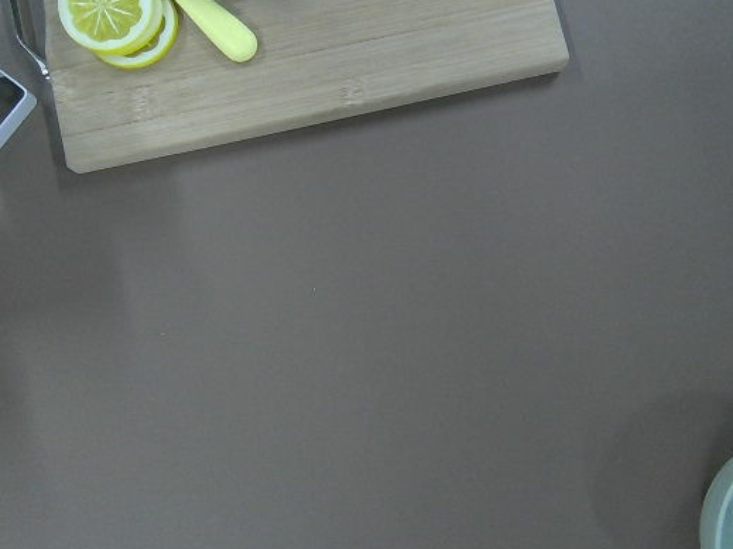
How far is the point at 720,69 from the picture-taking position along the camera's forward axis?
17.64 inches

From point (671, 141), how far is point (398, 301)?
8.36 inches

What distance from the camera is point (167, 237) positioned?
418 millimetres

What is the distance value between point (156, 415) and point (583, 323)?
0.276m

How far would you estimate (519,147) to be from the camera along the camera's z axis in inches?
17.15

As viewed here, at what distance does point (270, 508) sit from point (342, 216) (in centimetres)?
18.8

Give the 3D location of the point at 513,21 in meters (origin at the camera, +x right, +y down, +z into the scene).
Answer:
(0.096, -0.165, 0.431)

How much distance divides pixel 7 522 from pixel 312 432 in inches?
7.53

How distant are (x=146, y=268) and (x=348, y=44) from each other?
193 mm

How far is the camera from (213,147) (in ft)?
1.400

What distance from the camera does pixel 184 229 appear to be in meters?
0.419

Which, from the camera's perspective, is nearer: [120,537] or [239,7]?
[120,537]

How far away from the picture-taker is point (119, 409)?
0.404m

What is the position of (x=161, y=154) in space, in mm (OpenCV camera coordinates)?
(-129, -76, 415)

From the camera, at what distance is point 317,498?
1.324 feet

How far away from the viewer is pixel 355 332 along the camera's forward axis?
0.416 meters

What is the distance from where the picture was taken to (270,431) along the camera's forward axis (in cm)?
40.7

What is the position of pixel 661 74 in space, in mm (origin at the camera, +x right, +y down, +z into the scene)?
(199, -136, 446)

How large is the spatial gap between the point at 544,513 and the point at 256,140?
0.299 m
